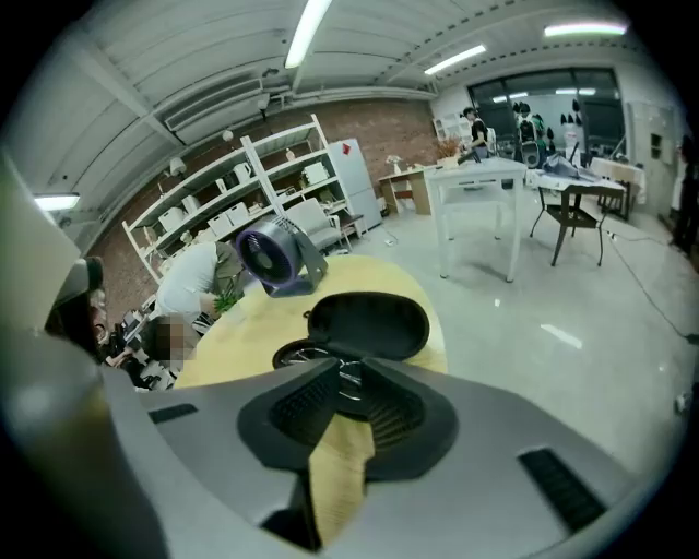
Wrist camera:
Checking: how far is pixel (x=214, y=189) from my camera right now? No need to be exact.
194 cm.
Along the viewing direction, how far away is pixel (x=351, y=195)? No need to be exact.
238 cm.
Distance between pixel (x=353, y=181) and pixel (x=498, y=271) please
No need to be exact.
220 cm.
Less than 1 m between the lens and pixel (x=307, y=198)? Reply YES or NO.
NO.
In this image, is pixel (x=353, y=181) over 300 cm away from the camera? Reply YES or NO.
NO.
